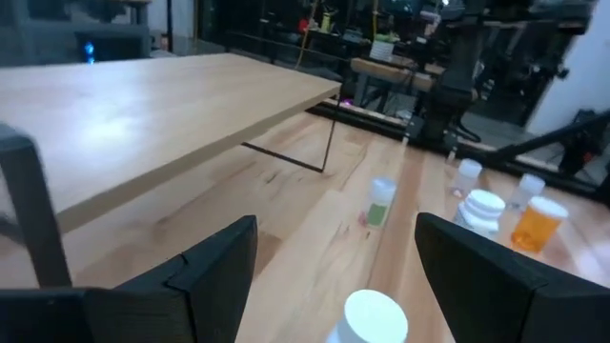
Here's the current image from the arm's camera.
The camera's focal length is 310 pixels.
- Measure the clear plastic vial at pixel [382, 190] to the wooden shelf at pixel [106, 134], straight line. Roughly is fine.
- 294 mm
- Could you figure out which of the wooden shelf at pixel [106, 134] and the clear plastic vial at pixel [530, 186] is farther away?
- the clear plastic vial
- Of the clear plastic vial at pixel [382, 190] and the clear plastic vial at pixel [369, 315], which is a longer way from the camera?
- the clear plastic vial at pixel [382, 190]
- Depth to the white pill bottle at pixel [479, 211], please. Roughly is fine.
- 344 mm
